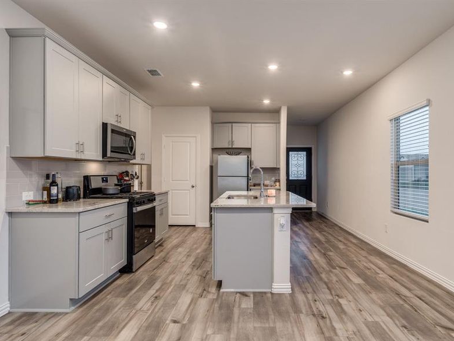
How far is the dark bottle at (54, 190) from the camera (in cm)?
258.4
